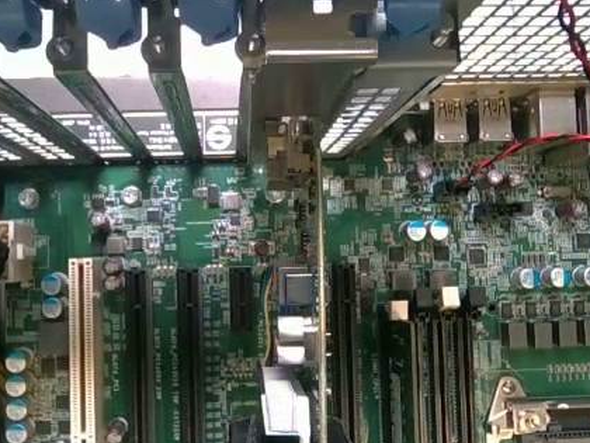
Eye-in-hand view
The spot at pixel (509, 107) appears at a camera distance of 23 centimeters.
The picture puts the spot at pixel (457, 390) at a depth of 23 centimeters.
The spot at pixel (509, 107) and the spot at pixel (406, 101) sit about 9 centimeters from each other.
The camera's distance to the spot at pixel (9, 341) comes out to 21 centimeters.
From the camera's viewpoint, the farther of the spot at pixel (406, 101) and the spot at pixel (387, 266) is the spot at pixel (387, 266).
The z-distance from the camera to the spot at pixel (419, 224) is 23 centimeters.
